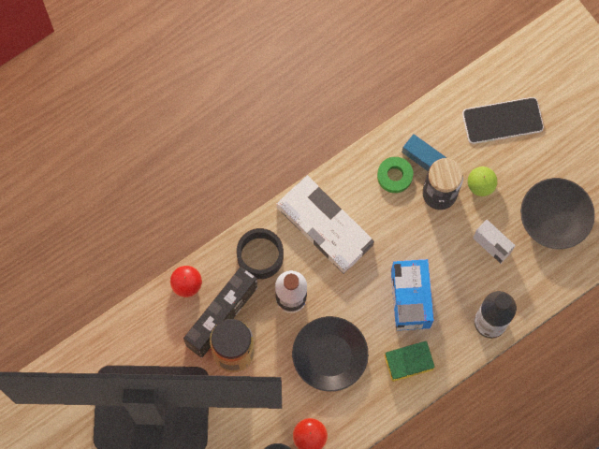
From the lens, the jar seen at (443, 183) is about 3.1 m away.
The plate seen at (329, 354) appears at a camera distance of 3.1 m.
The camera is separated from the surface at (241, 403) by 3.0 m.
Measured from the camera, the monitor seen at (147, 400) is 2.8 m away.
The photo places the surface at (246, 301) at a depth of 3.2 m.
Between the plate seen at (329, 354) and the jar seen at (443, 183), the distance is 0.4 m.
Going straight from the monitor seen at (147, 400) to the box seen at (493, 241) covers 0.8 m.
